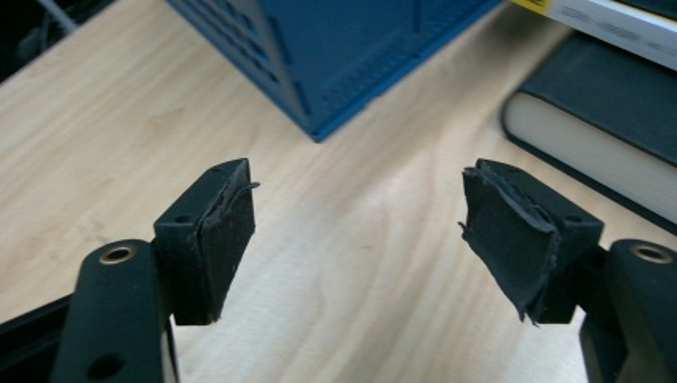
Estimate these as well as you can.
Work out how far the surface at x=543, y=359 is from the camera's viewpoint. I need it in centimeters.
13.7
Looking at this photo, is the surface at x=468, y=107 or the surface at x=98, y=123 farther from where the picture was taken?
surface at x=98, y=123
Compared with the surface at x=559, y=358, is the surface at x=114, y=86 farther from the camera? (Y/N)
Y
what is distance of the surface at x=554, y=88 to the camera
I need it in centimeters.
15.0
how far is the surface at x=554, y=88 from the surface at x=543, y=359 in real life
I need it in centimeters.
11.3
